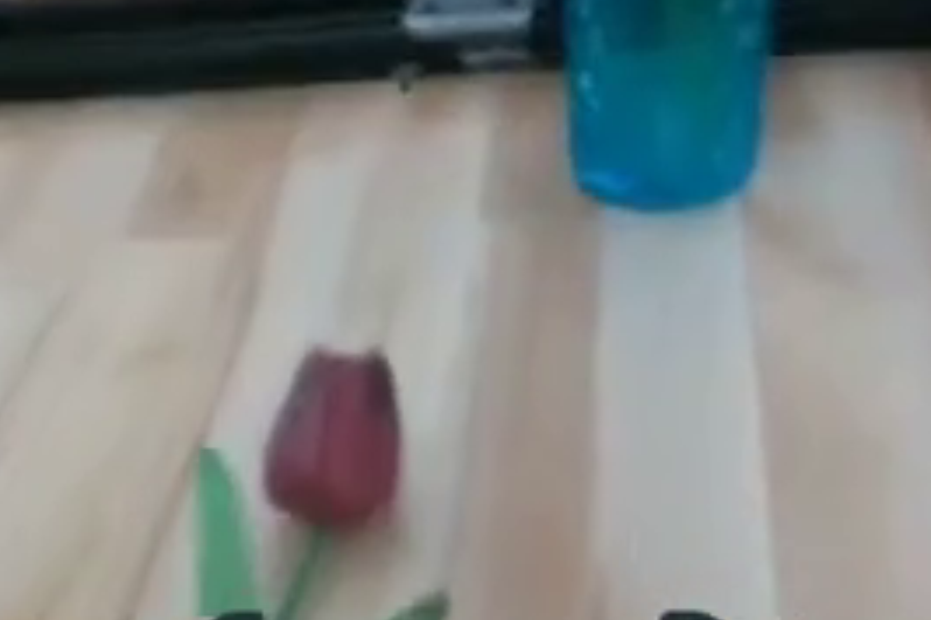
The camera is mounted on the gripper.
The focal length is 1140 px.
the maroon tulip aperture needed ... 32 mm
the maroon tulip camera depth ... 277 mm
